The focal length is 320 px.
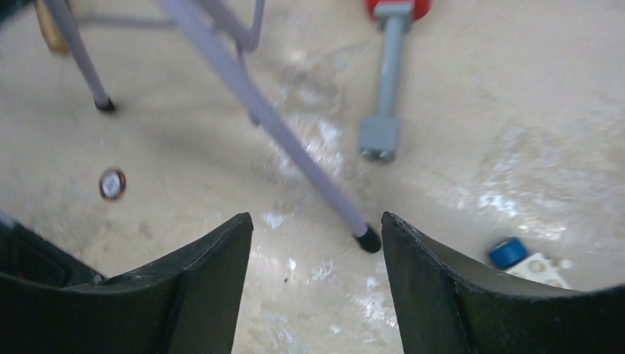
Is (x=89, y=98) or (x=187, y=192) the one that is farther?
(x=89, y=98)

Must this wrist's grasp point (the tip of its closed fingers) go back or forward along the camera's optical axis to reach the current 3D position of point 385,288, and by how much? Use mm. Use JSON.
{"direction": "forward", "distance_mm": 131}

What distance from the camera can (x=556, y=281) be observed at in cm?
21.9

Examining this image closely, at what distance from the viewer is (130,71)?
405 millimetres

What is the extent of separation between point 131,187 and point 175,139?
0.263 ft

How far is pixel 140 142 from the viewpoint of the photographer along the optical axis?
0.384m

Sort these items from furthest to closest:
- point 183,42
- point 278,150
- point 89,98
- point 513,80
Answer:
point 89,98 → point 183,42 → point 278,150 → point 513,80

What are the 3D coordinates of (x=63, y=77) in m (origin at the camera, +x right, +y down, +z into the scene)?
(-0.357, -0.145, 0.441)

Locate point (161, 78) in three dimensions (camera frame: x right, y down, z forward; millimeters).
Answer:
(-192, -126, 388)

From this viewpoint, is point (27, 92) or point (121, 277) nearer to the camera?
point (121, 277)

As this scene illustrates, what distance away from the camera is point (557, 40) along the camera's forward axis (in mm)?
267

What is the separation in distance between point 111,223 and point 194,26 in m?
0.314

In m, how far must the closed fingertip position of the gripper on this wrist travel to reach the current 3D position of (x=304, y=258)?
0.164

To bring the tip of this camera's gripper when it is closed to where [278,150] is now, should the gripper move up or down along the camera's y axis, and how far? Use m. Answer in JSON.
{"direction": "up", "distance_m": 0.057}

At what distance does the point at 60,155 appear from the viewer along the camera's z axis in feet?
1.381

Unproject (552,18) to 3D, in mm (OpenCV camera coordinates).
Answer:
(200, -139, 270)

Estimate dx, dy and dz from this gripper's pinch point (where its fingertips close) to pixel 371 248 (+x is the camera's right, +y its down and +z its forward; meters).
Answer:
(0.048, 0.033, 0.131)

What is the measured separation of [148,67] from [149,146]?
103mm

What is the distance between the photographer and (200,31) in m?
0.161

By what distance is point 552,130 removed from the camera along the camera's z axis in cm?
25.9

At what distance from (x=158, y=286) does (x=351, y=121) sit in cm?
26.4

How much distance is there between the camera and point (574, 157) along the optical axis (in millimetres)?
252

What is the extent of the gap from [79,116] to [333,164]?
1.173ft

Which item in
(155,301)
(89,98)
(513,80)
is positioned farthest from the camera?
(89,98)

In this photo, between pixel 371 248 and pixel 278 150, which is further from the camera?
pixel 278 150

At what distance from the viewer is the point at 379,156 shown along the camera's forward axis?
0.926 feet

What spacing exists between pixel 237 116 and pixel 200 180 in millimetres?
80
